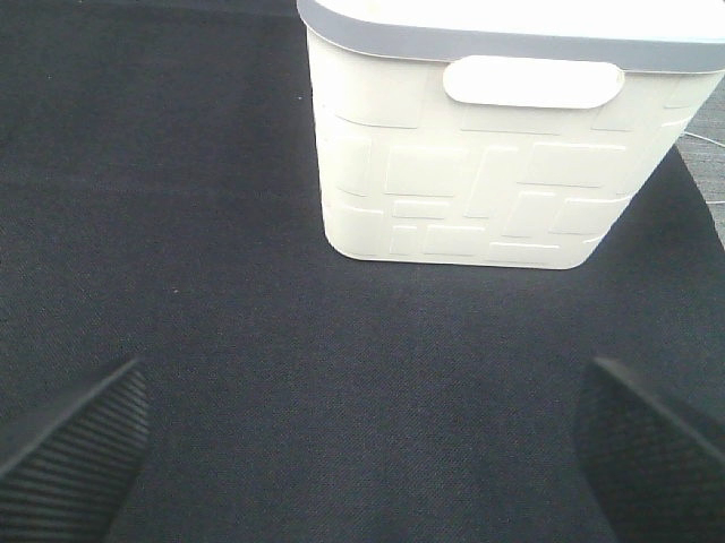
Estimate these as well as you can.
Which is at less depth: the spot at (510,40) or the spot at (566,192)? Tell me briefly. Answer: The spot at (510,40) is nearer the lens.
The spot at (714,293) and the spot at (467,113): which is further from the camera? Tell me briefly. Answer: The spot at (714,293), it's more distant.
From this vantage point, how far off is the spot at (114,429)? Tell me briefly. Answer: Close to 93 millimetres.
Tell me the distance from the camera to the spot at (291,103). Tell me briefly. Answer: It's about 525 millimetres away.
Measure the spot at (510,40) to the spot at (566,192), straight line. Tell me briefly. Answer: 120 millimetres
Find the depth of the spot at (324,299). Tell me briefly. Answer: The spot at (324,299) sits about 395 millimetres away.
